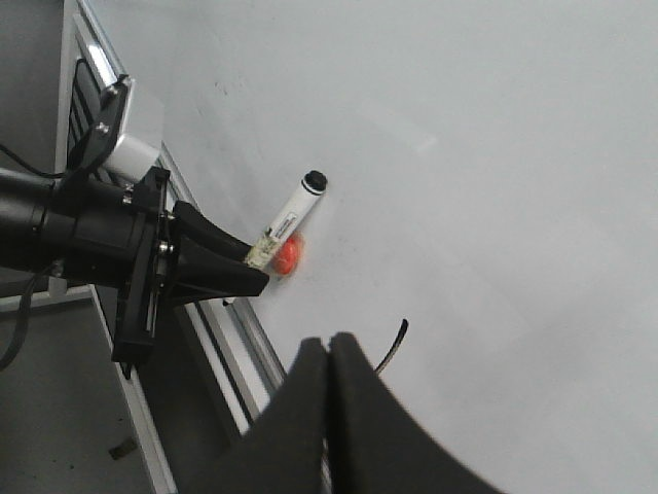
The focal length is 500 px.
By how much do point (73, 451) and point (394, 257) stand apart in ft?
3.586

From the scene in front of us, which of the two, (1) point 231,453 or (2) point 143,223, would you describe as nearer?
(1) point 231,453

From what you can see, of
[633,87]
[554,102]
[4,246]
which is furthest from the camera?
[4,246]

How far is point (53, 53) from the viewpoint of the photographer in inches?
32.74

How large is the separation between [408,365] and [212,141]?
26.5 centimetres

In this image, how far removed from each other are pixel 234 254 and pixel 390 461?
291mm

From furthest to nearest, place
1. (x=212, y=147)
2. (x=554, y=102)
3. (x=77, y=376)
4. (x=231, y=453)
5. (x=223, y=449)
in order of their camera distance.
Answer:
(x=77, y=376) > (x=223, y=449) > (x=212, y=147) > (x=554, y=102) > (x=231, y=453)

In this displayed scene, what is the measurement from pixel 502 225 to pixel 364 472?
171mm

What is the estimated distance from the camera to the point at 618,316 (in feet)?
0.602

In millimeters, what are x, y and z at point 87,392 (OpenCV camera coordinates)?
(-572, 364, 1186)

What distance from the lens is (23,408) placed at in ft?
3.621

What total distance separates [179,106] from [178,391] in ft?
1.138

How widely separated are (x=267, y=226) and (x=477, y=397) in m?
0.172

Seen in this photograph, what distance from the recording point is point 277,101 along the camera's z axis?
34.8 cm

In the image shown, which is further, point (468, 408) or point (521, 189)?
point (468, 408)

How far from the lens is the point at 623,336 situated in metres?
0.183

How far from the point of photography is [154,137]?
0.262 m

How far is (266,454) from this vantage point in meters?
0.068

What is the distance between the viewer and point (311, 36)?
0.312 m

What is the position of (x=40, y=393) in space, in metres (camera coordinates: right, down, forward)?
(-0.657, 0.353, 1.142)

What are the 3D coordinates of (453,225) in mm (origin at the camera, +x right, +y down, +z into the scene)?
(57, -5, 238)

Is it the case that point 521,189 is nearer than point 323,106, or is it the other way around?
point 521,189

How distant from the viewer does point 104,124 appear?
0.866 ft
